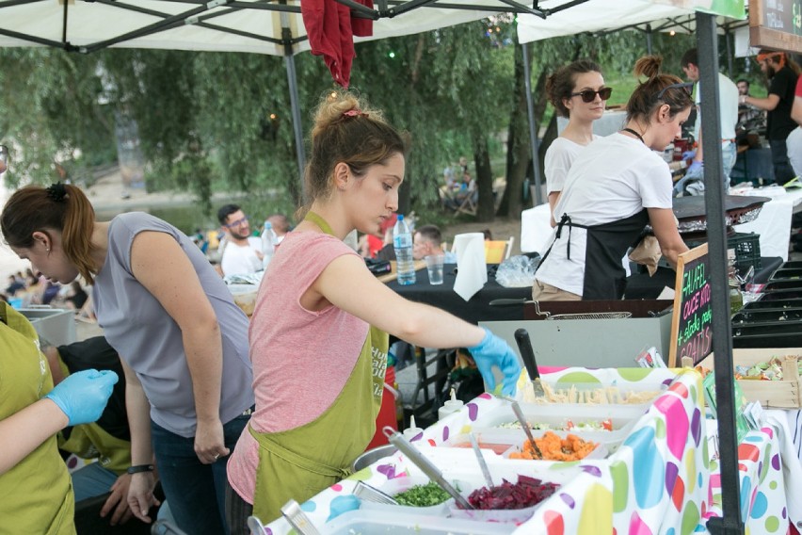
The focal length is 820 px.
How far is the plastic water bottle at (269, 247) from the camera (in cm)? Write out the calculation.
Endpoints: (266, 220), (267, 266)
Real span ≈ 37.2 cm
Span in the image = sqrt((267 - 266)^2 + (266 - 220)^2) = 46 px
Distance from the camera = focal length * real span / span in the image = 820 * 37.2 / 46 = 663.1 cm
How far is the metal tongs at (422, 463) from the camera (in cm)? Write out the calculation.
Endpoints: (384, 428), (471, 509)
Real span ≈ 21.4 cm
Span in the image = sqrt((471 - 384)^2 + (509 - 428)^2) = 119 px
Distance from the camera = focal length * real span / span in the image = 820 * 21.4 / 119 = 147.5 cm
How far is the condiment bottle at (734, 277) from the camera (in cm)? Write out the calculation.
Endpoints: (732, 248), (737, 312)
Real span ≈ 25.3 cm
Span in the image = sqrt((737 - 732)^2 + (312 - 248)^2) = 64 px
Distance from the camera = focal length * real span / span in the image = 820 * 25.3 / 64 = 324.2 cm
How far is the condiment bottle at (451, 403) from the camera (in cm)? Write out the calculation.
Endpoints: (438, 418), (462, 400)
Real span ≈ 9.1 cm
Span in the image = sqrt((462 - 438)^2 + (418 - 400)^2) = 30 px
Distance from the camera = focal length * real span / span in the image = 820 * 9.1 / 30 = 248.7 cm
